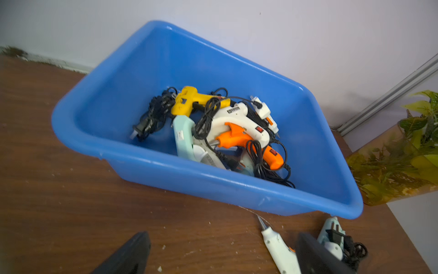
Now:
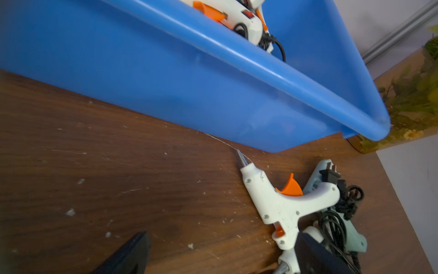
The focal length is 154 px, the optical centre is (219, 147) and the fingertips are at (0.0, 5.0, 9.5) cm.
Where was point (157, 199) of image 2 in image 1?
[206, 258]
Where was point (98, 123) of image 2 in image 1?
[169, 205]
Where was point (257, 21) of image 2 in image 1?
[266, 134]
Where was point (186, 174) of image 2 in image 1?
[223, 238]
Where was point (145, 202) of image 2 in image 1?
[199, 261]
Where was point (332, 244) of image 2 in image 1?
out of view
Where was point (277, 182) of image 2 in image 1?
[291, 240]
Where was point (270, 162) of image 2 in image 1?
[284, 223]
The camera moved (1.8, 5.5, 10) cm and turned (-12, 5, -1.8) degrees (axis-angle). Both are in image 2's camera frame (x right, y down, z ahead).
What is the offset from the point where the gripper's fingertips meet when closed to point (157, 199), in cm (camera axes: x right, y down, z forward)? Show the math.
Match in image 1: (206, 258)
Lens distortion: small
Without the rotation = (206, 258) rotated by (12, -5, 1.8) degrees = (192, 215)
Disparity in x = 192 − 157 = 35 px
Pixels from centre = 192 − 219 = -27 px
Depth = (focal length × move right − pixels from centre × move ahead) / disparity = (154 × 1.8 − (-27) × 10) / 35 = (277.2 − (-270)) / 35 = 547.2 / 35 = 15.6 cm
Right of the camera ≈ -6.3 cm
Down from the camera ≈ 4.9 cm
Offset = (right, down, depth) − fingertips = (-6.3, 4.9, 15.6) − (0.0, 5.0, 9.5) = (-6.3, -0.1, 6.1) cm
If I closed now, would that point be between the fingertips? no
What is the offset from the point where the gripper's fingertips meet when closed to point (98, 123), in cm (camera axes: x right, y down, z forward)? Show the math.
Match in image 1: (169, 205)
Lens distortion: small
Without the rotation = (169, 205) rotated by (12, -5, 1.8) degrees = (156, 170)
Disparity in x = 156 − 98 = 58 px
Pixels from centre = 156 − 219 = -63 px
Depth = (focal length × move right − pixels from centre × move ahead) / disparity = (154 × 1.8 − (-63) × 10) / 58 = (277.2 − (-630)) / 58 = 907.2 / 58 = 15.6 cm
Right of the camera = (x − centre x) × depth / focal length = (98 − 219) × 15.6 / 154 = -12.3 cm
Down from the camera = (y − centre y) × depth / focal length = (123 − 147) × 15.6 / 154 = -2.4 cm
Offset = (right, down, depth) − fingertips = (-12.3, -2.4, 15.6) − (0.0, 5.0, 9.5) = (-12.3, -7.4, 6.1) cm
If I closed now, would that point be between the fingertips? no
